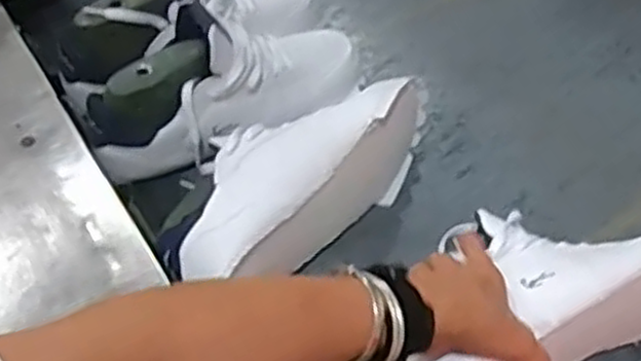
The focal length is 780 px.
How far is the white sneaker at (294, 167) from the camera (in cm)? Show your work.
Edges: (171, 248), (411, 158)
True span across the view ≈ 22.2 cm
Apparent span = sqrt((411 - 171)^2 + (248 - 158)^2) = 256 px
Depth = focal length * true span / apparent span = 780 * 22.2 / 256 = 67.6 cm
